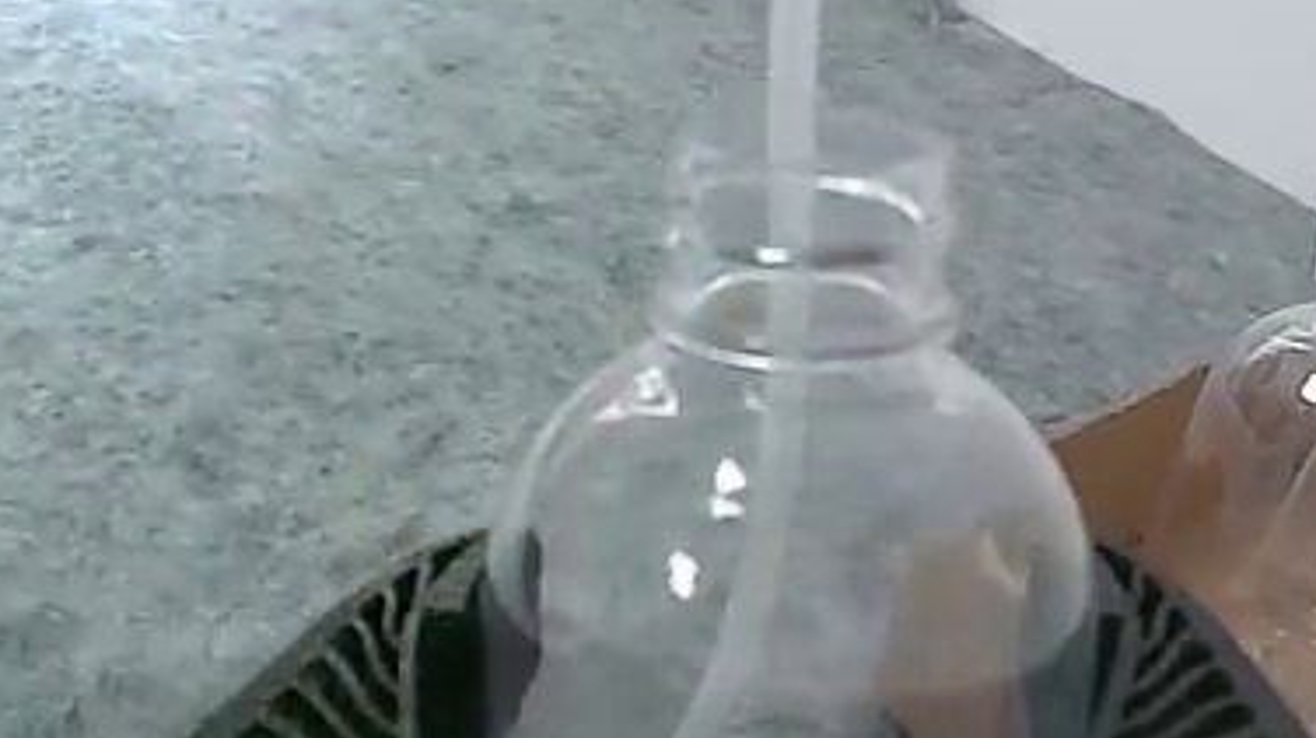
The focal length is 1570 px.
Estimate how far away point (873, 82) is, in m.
0.566
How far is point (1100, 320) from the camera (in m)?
0.458
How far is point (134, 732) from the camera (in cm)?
26.7
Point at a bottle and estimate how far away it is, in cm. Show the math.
Pixel: (789, 596)
Edge pixels: (484, 600), (1086, 604)
Apparent size = sqrt((1086 - 484)**2 + (604 - 600)**2) = 602 px
Actual size ~ 4.5 cm
Distance from the camera = focal length * actual size / apparent size = 1570 * 4.5 / 602 = 11.7 cm
